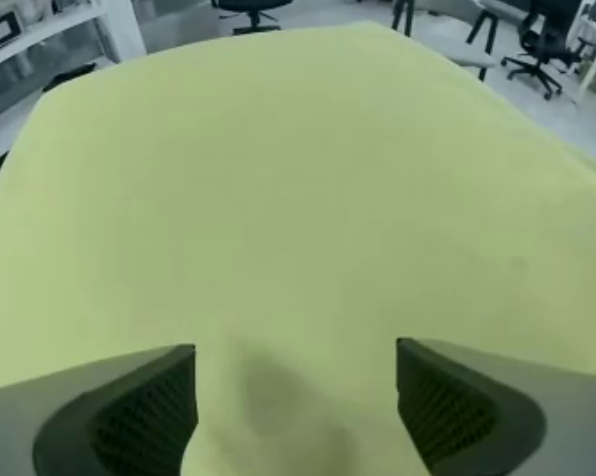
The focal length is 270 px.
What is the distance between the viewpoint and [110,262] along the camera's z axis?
16.2cm

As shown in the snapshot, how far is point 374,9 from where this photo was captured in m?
2.715

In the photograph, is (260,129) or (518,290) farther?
(260,129)

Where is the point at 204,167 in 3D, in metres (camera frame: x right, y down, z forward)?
(-0.076, -0.057, 0.209)

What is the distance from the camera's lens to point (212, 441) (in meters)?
0.115

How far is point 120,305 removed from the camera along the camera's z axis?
148 millimetres

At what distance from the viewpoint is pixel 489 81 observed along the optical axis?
1.738 m

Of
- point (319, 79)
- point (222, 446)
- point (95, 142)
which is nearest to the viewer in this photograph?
point (222, 446)

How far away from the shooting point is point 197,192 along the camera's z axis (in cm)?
19.5

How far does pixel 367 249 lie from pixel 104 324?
172 millimetres

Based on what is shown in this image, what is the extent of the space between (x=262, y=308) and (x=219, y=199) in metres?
0.088

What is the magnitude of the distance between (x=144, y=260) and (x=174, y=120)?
15.6cm

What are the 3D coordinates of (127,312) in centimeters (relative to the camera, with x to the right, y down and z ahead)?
(-10.3, 4.6, 14.6)

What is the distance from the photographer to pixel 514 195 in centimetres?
19.9

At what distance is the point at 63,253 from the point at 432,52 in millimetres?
548

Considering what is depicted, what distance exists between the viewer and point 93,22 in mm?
1325

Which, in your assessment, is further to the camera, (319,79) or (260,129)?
(319,79)

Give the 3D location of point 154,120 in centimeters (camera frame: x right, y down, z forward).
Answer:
(-14.9, -12.0, 24.4)

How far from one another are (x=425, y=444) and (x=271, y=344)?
90 mm

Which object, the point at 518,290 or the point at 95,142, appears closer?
the point at 518,290

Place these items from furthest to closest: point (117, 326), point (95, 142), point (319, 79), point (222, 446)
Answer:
1. point (319, 79)
2. point (95, 142)
3. point (117, 326)
4. point (222, 446)

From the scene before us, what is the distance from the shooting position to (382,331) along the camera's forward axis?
0.146m

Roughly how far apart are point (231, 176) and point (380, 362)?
165 millimetres
